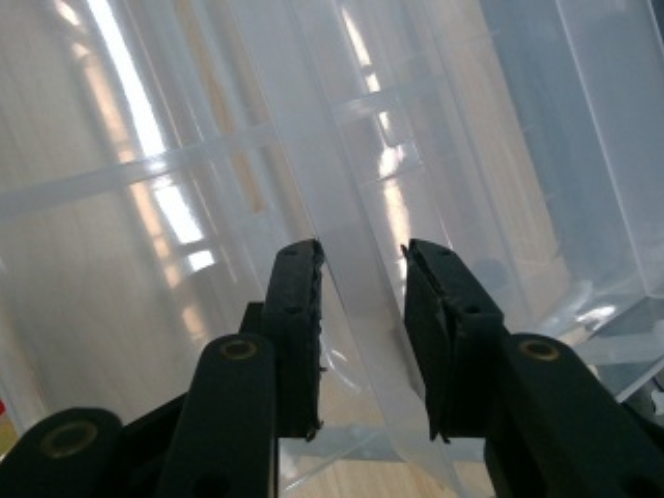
Q: Could you check which is nearer to the camera, the spot at [177, 154] or the spot at [457, 409]?
A: the spot at [457, 409]
Q: What distance separates the spot at [183, 42] from the spot at [59, 389] in inches?
A: 8.1 inches
Q: I want the one farther from the camera, the spot at [15, 67] or the spot at [183, 42].
A: the spot at [183, 42]
